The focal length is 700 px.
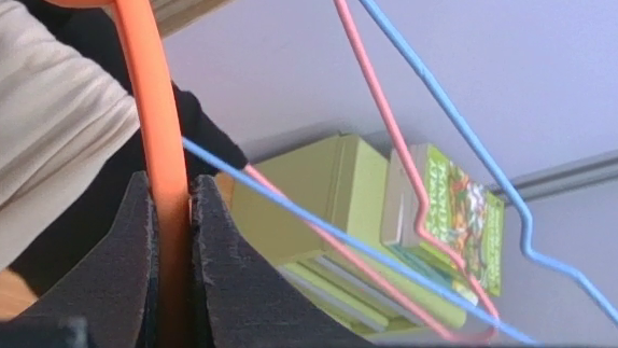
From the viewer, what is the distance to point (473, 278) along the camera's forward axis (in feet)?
3.035

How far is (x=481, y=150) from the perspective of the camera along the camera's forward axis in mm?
933

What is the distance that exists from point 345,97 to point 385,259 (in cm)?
19.1

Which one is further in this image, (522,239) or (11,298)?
(522,239)

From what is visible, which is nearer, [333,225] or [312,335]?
[312,335]

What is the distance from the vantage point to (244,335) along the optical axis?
74 millimetres

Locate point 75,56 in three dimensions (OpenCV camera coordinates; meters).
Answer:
(-0.110, -0.055, 0.313)

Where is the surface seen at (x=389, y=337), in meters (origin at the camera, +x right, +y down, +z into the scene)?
(0.106, 0.229, 1.054)

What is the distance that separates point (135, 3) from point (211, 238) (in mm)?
47

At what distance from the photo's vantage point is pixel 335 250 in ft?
2.681

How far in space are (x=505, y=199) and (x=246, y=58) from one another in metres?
0.495

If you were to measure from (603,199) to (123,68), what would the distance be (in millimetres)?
833

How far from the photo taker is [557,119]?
3.001ft

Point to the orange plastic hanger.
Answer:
(124, 10)

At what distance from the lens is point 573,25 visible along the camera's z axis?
2.459 ft

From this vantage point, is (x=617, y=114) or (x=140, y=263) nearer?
(x=140, y=263)

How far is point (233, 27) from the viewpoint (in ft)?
2.340

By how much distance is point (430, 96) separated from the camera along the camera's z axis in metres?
0.851
